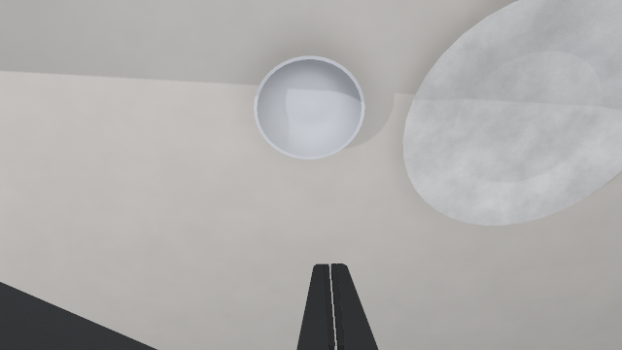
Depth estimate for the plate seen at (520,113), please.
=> From where the picture was taken, the plate seen at (520,113) is about 14.4 inches away.
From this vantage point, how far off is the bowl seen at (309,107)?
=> Measured from the camera, the bowl seen at (309,107) is 14.1 inches away.
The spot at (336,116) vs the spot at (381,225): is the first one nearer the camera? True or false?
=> True
